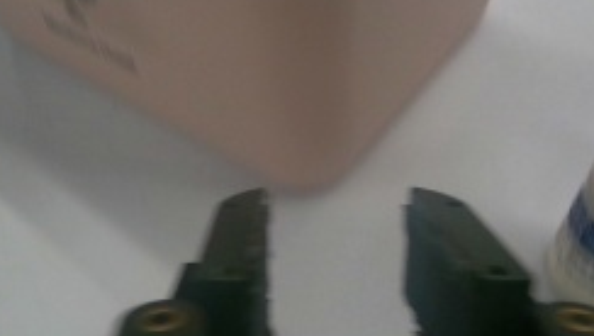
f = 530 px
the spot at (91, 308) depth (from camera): 6.8 inches
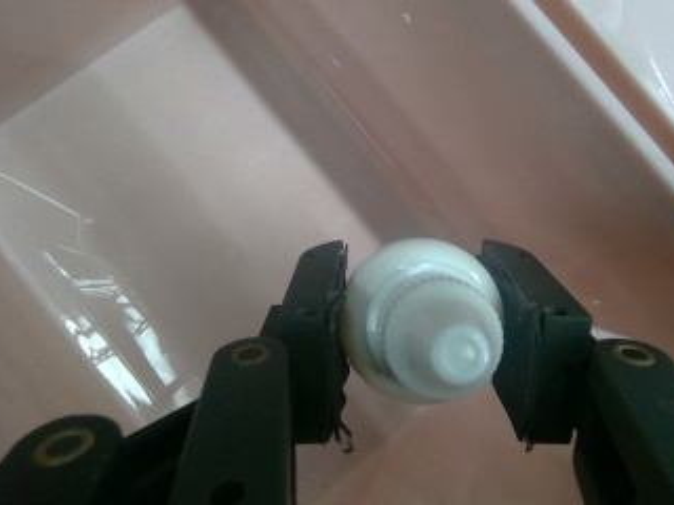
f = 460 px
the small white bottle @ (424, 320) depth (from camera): 3.0 inches
